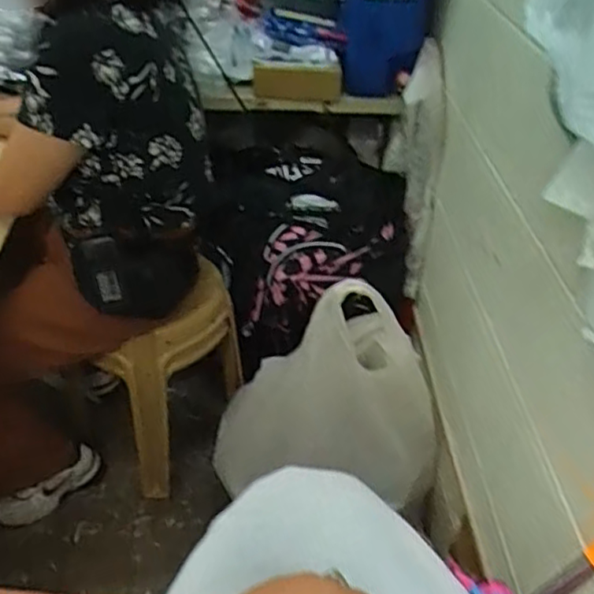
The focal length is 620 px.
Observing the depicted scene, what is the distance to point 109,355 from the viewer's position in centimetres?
118.3

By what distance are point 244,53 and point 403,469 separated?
95.4cm

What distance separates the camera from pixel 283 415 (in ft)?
4.036

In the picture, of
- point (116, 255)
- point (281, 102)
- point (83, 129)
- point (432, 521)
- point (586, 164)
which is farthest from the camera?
point (281, 102)

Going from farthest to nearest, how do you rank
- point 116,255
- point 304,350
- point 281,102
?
1. point 281,102
2. point 304,350
3. point 116,255

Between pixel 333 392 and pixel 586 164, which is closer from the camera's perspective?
pixel 586 164

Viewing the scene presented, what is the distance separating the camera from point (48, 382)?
1.564 metres

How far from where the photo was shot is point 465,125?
48.19 inches

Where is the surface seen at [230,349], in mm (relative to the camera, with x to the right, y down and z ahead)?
(-159, 126, 1492)

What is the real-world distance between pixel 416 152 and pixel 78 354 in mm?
811

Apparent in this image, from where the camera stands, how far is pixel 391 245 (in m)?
1.433

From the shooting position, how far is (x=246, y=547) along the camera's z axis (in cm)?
64.2

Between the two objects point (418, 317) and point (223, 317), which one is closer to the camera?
point (223, 317)

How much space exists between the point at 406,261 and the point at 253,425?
1.716ft

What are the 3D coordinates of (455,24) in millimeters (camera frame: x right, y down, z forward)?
(319, -548, 1253)

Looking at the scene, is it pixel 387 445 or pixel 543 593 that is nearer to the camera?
pixel 543 593

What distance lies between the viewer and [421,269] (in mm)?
1455

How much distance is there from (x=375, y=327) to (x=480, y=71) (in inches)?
20.29

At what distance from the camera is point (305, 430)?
4.059 feet

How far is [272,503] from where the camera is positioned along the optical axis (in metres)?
0.675

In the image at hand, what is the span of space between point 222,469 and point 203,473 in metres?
0.186

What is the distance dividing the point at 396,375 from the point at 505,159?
423mm

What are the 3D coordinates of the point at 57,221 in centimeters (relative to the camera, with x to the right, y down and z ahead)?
(-41.8, -13.2, 108.9)
